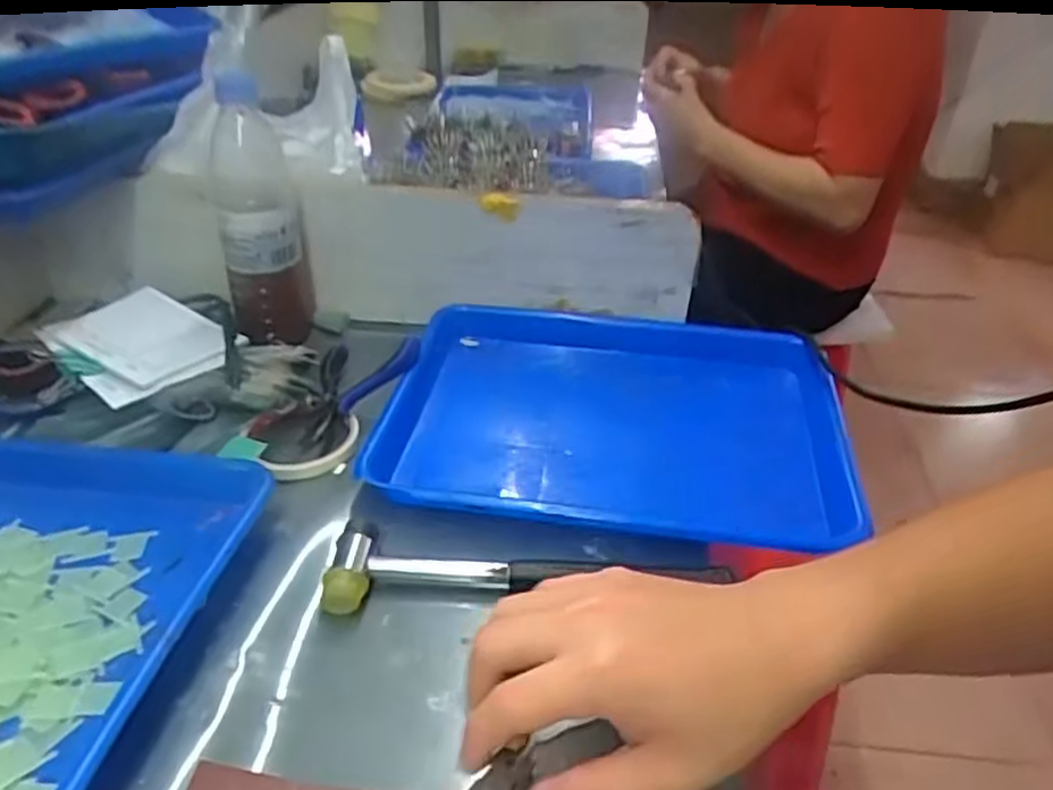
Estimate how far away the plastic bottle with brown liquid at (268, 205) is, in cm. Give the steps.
Endpoints: (232, 68), (284, 342)
Real span ~ 23.1 cm
Span in the image = sqrt((284 - 232)**2 + (342 - 68)**2) = 279 px
Focal length ~ 780 px
Distance from the camera = focal length * real span / span in the image = 780 * 23.1 / 279 = 64.6 cm
